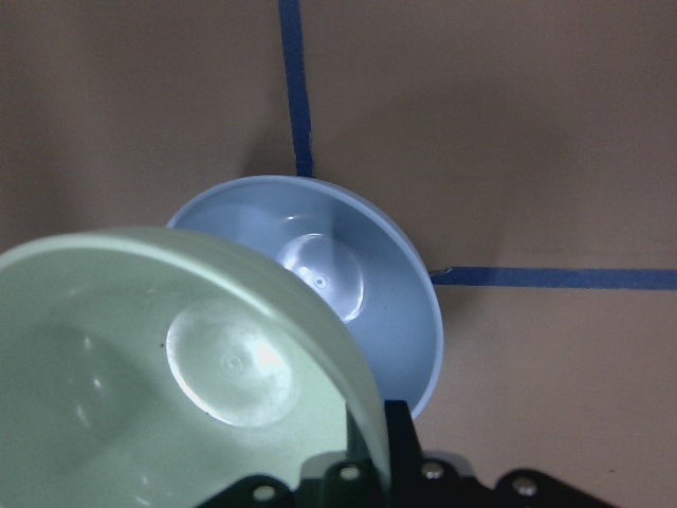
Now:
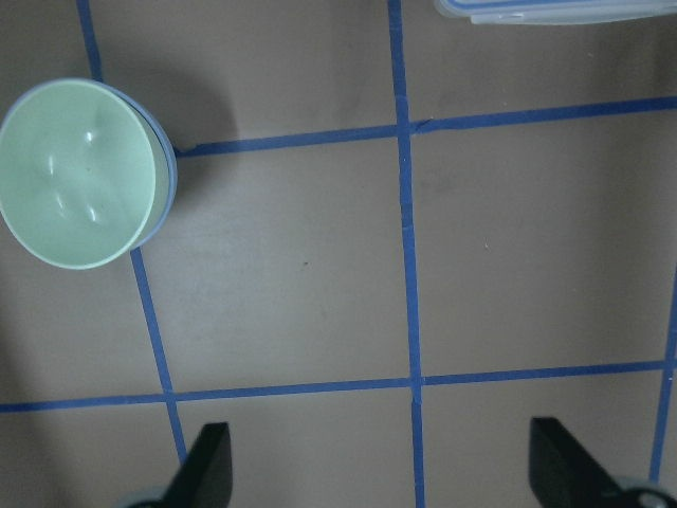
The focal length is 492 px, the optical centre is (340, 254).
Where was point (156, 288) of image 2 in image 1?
hidden
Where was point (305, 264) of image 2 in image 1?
[608, 472]
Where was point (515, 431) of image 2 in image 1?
out of view
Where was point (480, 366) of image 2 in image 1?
out of view
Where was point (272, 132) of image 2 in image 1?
[600, 264]
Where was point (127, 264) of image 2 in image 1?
hidden
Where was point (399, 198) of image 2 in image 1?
out of view
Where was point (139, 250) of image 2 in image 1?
hidden
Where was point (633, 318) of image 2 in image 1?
out of view
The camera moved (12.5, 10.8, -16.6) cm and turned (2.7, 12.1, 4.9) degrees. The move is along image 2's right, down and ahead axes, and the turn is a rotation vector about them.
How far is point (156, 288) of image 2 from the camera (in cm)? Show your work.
Match in image 1: hidden, so can't triangulate
Estimated depth ~ 45.4 cm
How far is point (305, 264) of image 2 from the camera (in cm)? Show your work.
Match in image 1: (608, 472)
Lens distortion: small
With the camera's turn undone = (608, 472) rotated by (-2.7, -12.1, -4.9) degrees = (506, 461)
Disparity in x = 506 - 305 = 201 px
Pixels from centre = 506 - 340 = 166 px
Depth = (focal length * move right - pixels from centre * move ahead) / disparity = (492 * 12.5 - 166 * (-16.6)) / 201 = (6150 - (-2755.6)) / 201 = 8905.6 / 201 = 44.3 cm
